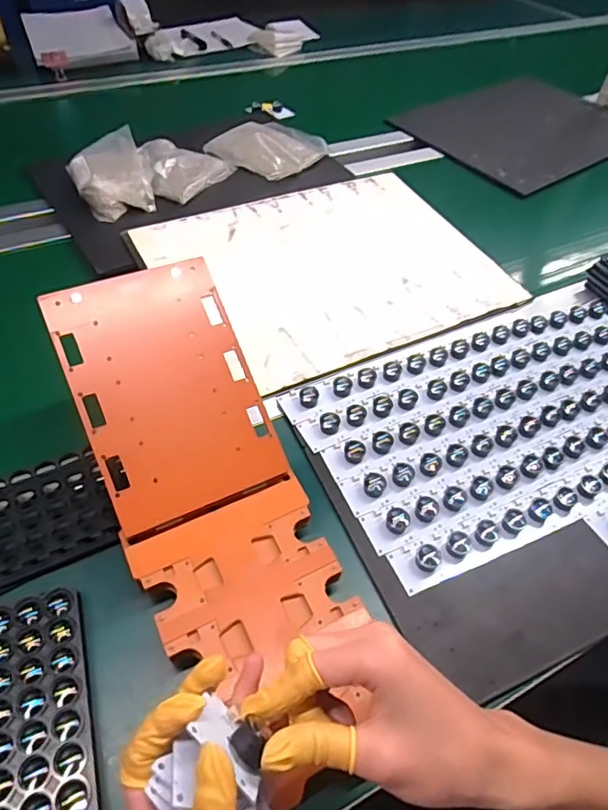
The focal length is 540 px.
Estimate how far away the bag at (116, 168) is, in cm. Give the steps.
Opposite edges: (111, 132), (151, 213)
Actual size ≈ 14.5 cm
Apparent size = √((151 − 111)² + (213 − 132)²) = 90 px
Distance from the camera = focal length × actual size / apparent size = 540 × 14.5 / 90 = 87.0 cm
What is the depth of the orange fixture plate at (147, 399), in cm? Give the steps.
Opposite edges: (116, 276), (202, 513)
Actual size ≈ 23.7 cm
Apparent size = √((202 − 116)² + (513 − 276)²) = 252 px
Distance from the camera = focal length × actual size / apparent size = 540 × 23.7 / 252 = 50.8 cm
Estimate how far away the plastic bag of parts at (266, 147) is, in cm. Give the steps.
Opposite edges: (203, 146), (328, 151)
Actual size ≈ 22.6 cm
Apparent size = √((328 − 203)² + (151 − 146)²) = 125 px
Distance from the camera = focal length × actual size / apparent size = 540 × 22.6 / 125 = 97.6 cm
